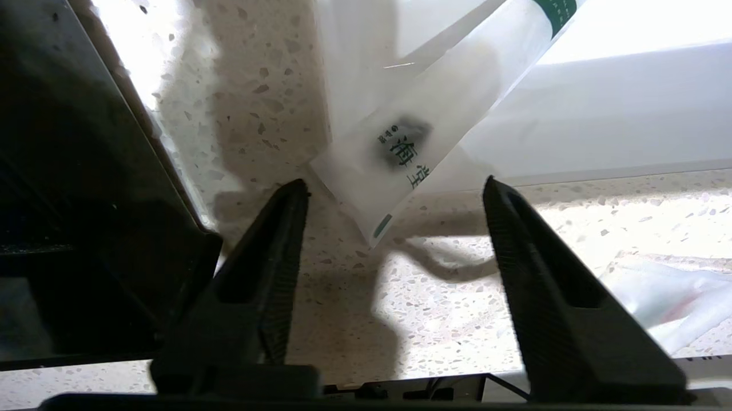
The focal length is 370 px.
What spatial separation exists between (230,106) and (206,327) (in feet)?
0.207

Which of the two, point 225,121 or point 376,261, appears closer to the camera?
point 225,121

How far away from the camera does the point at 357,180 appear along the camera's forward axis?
12.5 cm

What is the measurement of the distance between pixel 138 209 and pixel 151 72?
45mm

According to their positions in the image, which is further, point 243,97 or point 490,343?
point 490,343

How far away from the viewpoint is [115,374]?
0.196 metres

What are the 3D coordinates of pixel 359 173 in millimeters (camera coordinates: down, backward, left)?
(-12, -124, 2)

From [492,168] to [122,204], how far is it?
5.09 inches

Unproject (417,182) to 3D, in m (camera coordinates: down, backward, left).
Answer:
(-0.010, -0.133, -0.019)

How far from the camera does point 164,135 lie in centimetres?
11.0

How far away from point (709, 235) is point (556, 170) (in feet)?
0.235

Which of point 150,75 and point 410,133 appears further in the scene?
point 410,133

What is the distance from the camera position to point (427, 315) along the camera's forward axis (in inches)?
6.95

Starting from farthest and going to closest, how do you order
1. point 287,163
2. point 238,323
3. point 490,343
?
point 490,343 → point 287,163 → point 238,323

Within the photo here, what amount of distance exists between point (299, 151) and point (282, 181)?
13mm

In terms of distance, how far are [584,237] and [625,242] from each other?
1.9cm

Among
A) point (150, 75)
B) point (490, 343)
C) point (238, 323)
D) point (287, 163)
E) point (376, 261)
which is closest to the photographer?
point (238, 323)

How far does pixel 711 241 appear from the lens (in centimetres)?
15.0

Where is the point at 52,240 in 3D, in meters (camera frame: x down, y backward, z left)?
(0.011, -0.126, 0.107)

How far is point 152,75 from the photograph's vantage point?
0.099 m

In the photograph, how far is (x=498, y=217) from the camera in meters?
0.116

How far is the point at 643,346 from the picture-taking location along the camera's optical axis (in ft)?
0.235

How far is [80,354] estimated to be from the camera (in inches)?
4.16
